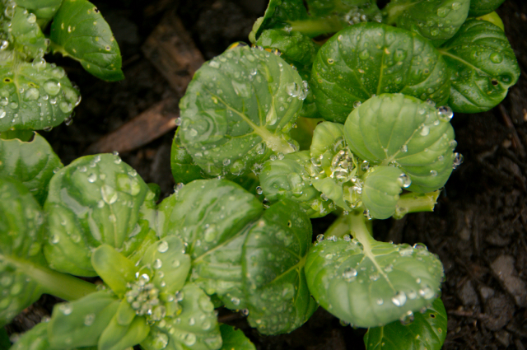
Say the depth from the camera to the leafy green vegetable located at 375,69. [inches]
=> 10.1
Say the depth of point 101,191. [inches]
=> 9.4
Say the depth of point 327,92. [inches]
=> 10.7
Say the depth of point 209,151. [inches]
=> 9.8
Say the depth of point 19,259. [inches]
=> 9.3
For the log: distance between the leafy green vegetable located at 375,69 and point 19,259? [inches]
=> 7.4
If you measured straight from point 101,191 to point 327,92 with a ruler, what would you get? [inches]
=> 4.8
